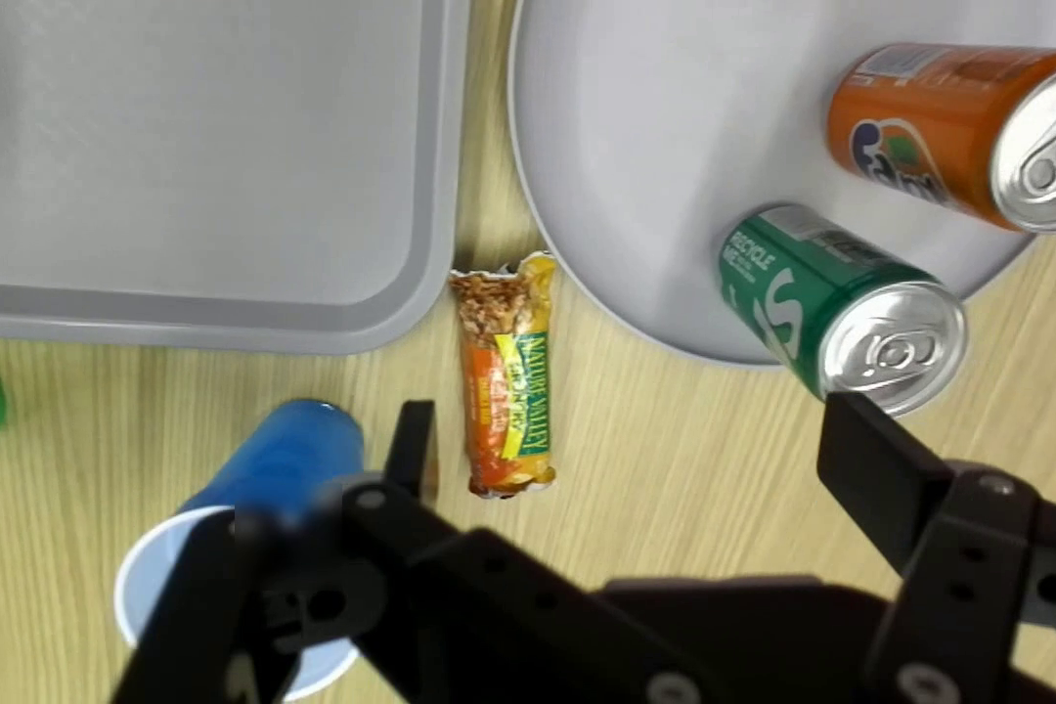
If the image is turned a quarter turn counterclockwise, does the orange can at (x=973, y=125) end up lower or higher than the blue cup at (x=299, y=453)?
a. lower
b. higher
b.

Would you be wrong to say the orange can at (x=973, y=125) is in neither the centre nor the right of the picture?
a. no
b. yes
b.

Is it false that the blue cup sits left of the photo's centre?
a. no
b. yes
a.

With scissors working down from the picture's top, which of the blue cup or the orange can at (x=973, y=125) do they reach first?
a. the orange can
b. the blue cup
a.

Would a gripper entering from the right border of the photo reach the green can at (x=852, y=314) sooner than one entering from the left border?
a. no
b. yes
b.

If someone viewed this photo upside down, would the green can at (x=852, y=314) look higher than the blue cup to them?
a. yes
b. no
b.

